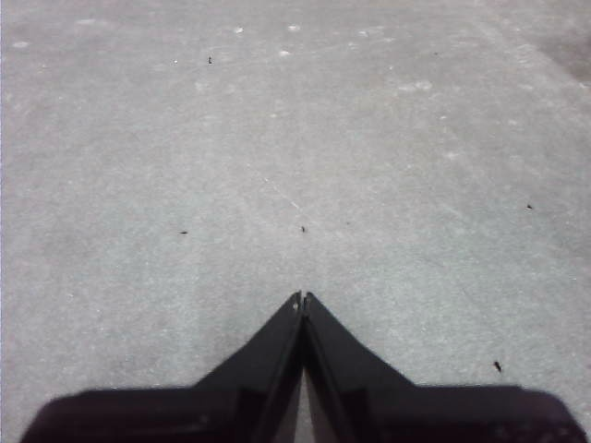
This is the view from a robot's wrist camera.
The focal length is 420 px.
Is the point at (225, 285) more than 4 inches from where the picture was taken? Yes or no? Yes
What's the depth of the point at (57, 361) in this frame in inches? 7.7 inches
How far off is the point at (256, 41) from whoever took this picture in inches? 18.5 inches
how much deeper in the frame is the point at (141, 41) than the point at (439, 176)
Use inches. 6.8 inches
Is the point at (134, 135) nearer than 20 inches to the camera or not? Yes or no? Yes
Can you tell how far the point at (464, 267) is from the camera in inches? 9.3 inches
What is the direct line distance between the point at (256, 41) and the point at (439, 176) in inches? 11.2 inches
